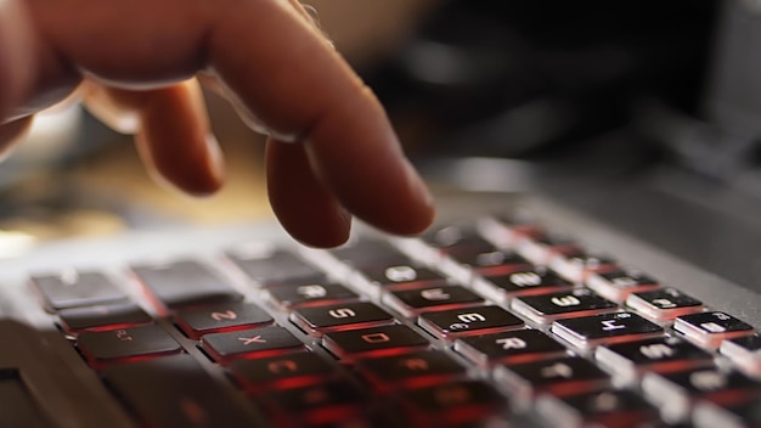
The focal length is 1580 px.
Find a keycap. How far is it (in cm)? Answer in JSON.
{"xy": [652, 356], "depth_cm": 22.6}
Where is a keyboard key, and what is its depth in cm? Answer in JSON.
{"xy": [551, 378], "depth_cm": 21.9}
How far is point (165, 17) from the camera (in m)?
0.227
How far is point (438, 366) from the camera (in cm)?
22.6
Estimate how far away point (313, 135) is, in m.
0.234
